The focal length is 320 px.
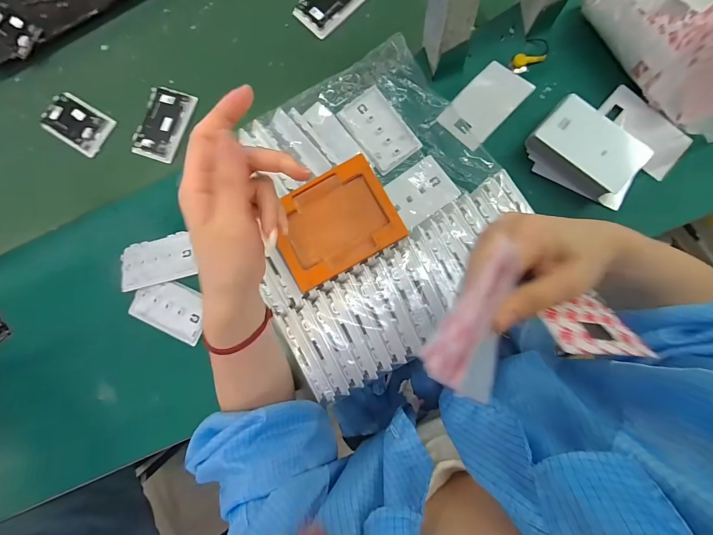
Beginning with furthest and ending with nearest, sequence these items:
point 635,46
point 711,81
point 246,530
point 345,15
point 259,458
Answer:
point 345,15 > point 635,46 > point 711,81 > point 259,458 > point 246,530

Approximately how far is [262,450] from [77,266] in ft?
1.294

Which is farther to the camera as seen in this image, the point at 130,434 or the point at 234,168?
the point at 130,434

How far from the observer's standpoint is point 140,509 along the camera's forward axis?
0.605m

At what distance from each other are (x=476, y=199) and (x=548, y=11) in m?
0.233

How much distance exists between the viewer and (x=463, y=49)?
1.283 feet

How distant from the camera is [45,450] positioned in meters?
0.435

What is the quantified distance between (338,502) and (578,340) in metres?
0.196

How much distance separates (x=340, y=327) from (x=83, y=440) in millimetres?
414

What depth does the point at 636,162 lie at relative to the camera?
329mm

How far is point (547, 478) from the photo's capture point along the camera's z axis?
180 mm

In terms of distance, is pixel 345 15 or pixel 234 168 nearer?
pixel 234 168

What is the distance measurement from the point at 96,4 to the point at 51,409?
59.2 cm

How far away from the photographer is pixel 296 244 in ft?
1.181

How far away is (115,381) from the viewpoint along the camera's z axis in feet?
1.560

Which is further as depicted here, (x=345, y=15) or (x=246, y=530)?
(x=345, y=15)

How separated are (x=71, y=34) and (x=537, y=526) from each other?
0.784 meters

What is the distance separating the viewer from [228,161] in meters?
0.190

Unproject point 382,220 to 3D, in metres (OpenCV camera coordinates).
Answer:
(0.029, -0.051, 0.354)

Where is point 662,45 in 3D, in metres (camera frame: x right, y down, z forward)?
(0.295, -0.214, 0.312)

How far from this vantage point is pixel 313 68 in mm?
455

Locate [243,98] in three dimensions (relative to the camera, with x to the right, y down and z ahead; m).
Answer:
(-0.068, -0.102, 0.195)

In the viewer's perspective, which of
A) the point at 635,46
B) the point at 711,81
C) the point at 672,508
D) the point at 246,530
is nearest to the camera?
the point at 672,508
